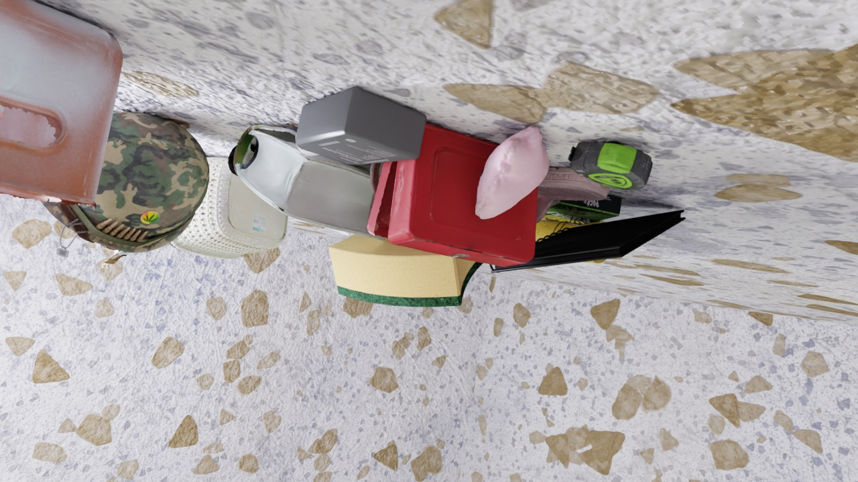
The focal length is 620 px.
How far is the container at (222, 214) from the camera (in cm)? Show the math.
Endpoints: (227, 158), (187, 251)
Physical span ≈ 18.8 cm
Apparent span = √((227 - 187)² + (251 - 158)²) = 101 px
Depth = focal length × physical span / apparent span = 620 × 18.8 / 101 = 115.4 cm
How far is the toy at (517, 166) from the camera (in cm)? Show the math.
Endpoints: (475, 212), (547, 154)
Physical span ≈ 9.0 cm
Apparent span = √((547 - 475)² + (212 - 154)²) = 92 px
Depth = focal length × physical span / apparent span = 620 × 9.0 / 92 = 60.7 cm
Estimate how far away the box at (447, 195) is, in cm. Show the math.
Endpoints: (379, 178), (536, 215)
Physical span ≈ 17.3 cm
Apparent span = √((536 - 379)² + (215 - 178)²) = 161 px
Depth = focal length × physical span / apparent span = 620 × 17.3 / 161 = 66.6 cm
